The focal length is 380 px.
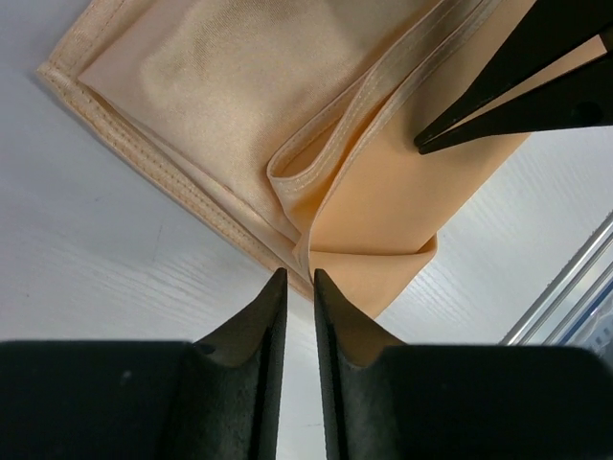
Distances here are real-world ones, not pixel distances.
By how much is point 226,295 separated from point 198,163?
65mm

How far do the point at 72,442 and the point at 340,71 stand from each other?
0.529 feet

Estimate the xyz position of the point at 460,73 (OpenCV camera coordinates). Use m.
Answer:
(0.073, -0.075, 0.177)

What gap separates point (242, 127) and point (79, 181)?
2.55 inches

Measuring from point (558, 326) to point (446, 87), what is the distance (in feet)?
0.805

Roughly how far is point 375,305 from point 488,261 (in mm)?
104

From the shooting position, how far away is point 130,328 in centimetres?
16.6

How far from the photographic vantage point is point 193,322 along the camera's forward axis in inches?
7.00

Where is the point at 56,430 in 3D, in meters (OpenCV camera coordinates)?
(-0.020, 0.016, 0.030)

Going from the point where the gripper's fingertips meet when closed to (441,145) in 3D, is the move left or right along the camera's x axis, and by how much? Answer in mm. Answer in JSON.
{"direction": "right", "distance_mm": 64}

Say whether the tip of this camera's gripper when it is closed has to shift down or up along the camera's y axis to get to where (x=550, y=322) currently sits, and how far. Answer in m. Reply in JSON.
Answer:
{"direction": "down", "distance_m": 0.056}

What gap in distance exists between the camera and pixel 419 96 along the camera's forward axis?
0.176 metres

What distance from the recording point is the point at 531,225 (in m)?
0.252

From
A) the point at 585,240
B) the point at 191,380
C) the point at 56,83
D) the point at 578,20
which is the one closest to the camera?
the point at 191,380

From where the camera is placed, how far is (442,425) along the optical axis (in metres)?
0.030

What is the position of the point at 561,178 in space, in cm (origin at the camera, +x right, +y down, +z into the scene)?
(16.9, -3.5, 24.7)

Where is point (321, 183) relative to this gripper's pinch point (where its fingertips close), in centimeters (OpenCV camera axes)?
(0.9, -3.9, 1.5)

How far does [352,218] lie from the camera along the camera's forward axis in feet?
0.598

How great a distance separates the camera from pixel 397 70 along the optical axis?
0.166 metres

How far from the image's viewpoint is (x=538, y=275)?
0.276 metres

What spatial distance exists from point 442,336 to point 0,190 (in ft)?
0.824

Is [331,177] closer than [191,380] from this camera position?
No

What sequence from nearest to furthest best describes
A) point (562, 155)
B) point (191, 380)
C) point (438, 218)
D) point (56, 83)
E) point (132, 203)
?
point (191, 380)
point (56, 83)
point (132, 203)
point (438, 218)
point (562, 155)

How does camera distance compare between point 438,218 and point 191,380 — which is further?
point 438,218

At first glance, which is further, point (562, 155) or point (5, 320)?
point (562, 155)

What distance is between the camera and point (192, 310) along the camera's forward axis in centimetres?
17.6

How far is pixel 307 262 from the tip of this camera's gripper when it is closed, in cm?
1.8
